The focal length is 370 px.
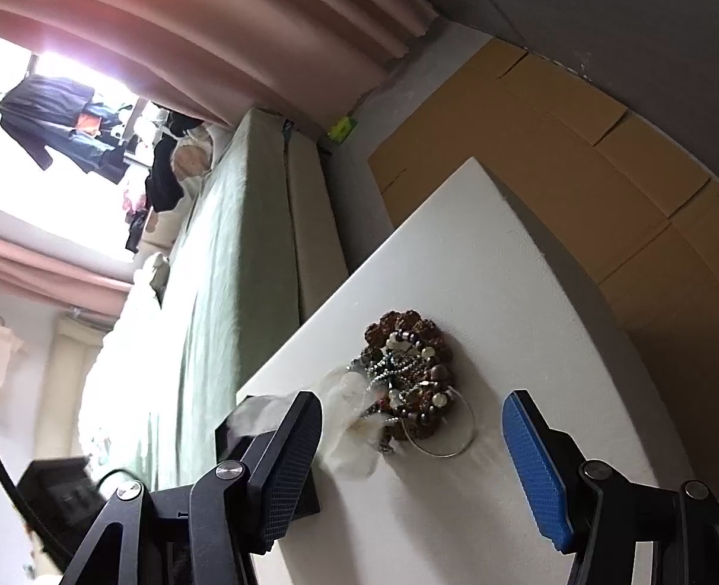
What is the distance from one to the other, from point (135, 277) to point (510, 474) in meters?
2.16

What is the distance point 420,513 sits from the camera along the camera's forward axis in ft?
0.67

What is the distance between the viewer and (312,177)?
49.17 inches

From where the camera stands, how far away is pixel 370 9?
44.48 inches

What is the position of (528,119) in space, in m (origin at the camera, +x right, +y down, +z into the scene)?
(0.404, -0.435, 0.763)

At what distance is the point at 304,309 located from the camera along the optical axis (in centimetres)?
75.8

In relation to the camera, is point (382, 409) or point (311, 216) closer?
point (382, 409)

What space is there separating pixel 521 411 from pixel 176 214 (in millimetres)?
1999

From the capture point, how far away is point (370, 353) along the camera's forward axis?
26.5 centimetres

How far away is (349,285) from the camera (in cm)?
34.1

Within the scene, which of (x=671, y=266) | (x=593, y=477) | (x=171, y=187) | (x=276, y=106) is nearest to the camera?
(x=593, y=477)

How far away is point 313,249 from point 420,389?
0.76 metres

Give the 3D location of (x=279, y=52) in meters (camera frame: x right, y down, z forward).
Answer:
(-0.351, -0.947, 1.208)

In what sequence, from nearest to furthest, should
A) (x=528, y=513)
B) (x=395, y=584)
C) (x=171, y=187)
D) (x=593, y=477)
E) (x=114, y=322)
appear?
1. (x=593, y=477)
2. (x=528, y=513)
3. (x=395, y=584)
4. (x=171, y=187)
5. (x=114, y=322)

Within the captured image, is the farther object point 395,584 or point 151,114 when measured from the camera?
point 151,114

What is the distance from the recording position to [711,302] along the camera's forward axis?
0.36 metres

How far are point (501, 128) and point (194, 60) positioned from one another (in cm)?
122.0

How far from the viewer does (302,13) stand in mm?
1084

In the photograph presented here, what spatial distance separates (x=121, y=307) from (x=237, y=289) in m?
1.87

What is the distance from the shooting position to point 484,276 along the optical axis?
0.724ft

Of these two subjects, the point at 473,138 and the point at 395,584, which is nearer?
the point at 395,584

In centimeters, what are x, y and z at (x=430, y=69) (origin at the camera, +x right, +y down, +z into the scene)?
(24.3, -85.2, 119.1)

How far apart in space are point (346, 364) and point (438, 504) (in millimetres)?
147
